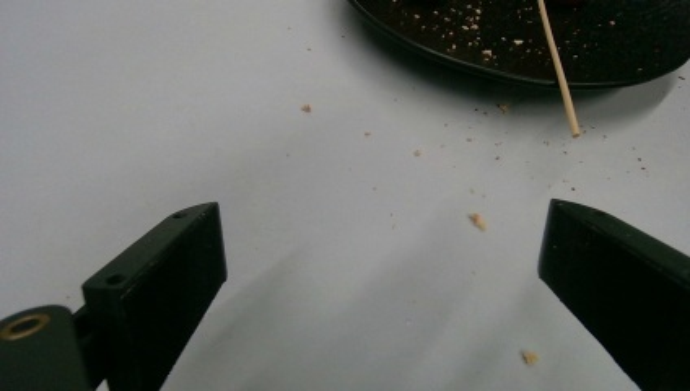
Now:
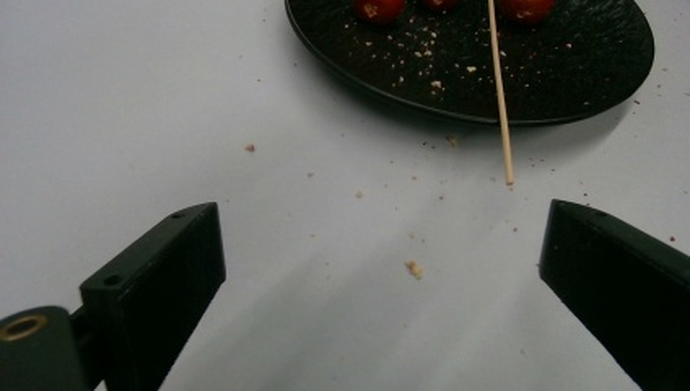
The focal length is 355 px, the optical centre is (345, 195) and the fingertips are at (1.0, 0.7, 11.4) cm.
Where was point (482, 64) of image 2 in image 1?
[528, 38]
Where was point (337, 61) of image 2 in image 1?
[392, 27]
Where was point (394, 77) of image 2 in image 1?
[446, 45]
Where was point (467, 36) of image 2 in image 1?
[511, 14]
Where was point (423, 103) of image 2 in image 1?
[480, 64]
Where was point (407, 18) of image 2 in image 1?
out of view
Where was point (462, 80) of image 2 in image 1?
[511, 51]
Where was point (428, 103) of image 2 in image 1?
[485, 65]
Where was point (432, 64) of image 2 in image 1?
[479, 36]
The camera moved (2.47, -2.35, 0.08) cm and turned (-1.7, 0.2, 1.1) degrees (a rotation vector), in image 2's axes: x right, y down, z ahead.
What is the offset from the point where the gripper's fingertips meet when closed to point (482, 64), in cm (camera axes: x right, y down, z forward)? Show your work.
Match in image 1: (528, 38)
Lens distortion: small
Corrected for the turn = (528, 38) rotated by (1.7, -0.2, -1.1) degrees = (526, 22)
Disparity in x = 526 - 482 = 44 px
Pixels from centre = 526 - 345 = 181 px
Depth = (focal length * move right - pixels from centre * move ahead) / disparity = (355 * 2.47 - 181 * 0.08) / 44 = (876.85 - 14.48) / 44 = 862.37 / 44 = 19.6 cm
Right of the camera = (x - centre x) * depth / focal length = (482 - 345) * 19.6 / 355 = 7.6 cm
Down from the camera = (y - centre y) * depth / focal length = (64 - 195) * 19.6 / 355 = -7.2 cm
Offset = (right, down, depth) - fingertips = (7.6, -7.2, 19.6) - (1.0, 0.7, 11.4) = (6.6, -7.9, 8.2) cm
Is that point where the fingertips would close? no
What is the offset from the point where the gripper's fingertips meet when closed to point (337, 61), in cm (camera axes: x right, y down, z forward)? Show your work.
Match in image 1: (392, 27)
Lens distortion: small
Corrected for the turn = (392, 27) rotated by (1.7, -0.2, -1.1) degrees = (388, 13)
Disparity in x = 388 - 337 = 51 px
Pixels from centre = 388 - 345 = 43 px
Depth = (focal length * move right - pixels from centre * move ahead) / disparity = (355 * 2.47 - 43 * 0.08) / 51 = (876.85 - 3.44) / 51 = 873.41 / 51 = 17.1 cm
Right of the camera = (x - centre x) * depth / focal length = (337 - 345) * 17.1 / 355 = -0.4 cm
Down from the camera = (y - centre y) * depth / focal length = (61 - 195) * 17.1 / 355 = -6.5 cm
Offset = (right, down, depth) - fingertips = (-0.4, -6.5, 17.1) - (1.0, 0.7, 11.4) = (-1.4, -7.2, 5.7) cm
Is that point where the fingertips would close? no
